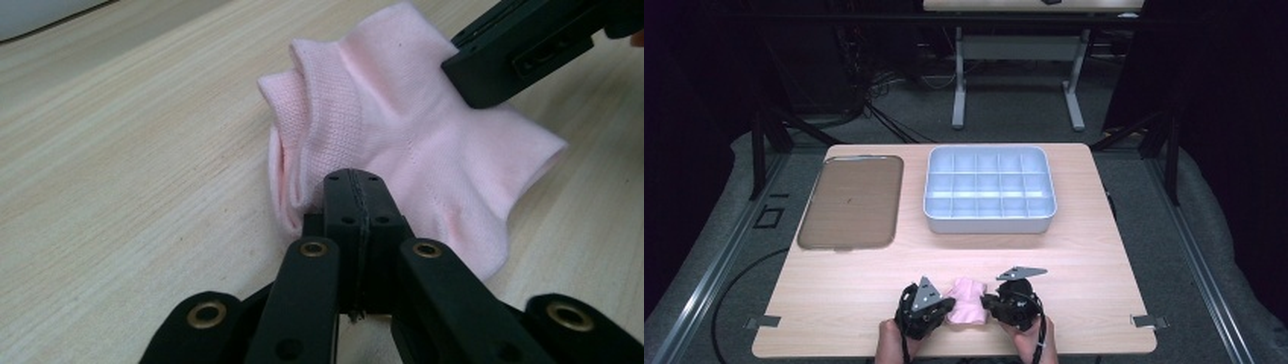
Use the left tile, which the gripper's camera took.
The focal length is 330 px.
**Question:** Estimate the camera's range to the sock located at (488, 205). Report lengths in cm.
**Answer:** 10 centimetres

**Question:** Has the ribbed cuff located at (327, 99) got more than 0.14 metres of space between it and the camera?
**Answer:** nope

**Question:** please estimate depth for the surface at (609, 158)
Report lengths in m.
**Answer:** 0.14 metres

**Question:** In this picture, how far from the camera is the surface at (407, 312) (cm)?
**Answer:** 6 centimetres

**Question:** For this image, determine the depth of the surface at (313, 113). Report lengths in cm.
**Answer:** 10 centimetres

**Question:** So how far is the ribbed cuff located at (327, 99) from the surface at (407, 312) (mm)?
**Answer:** 64 millimetres

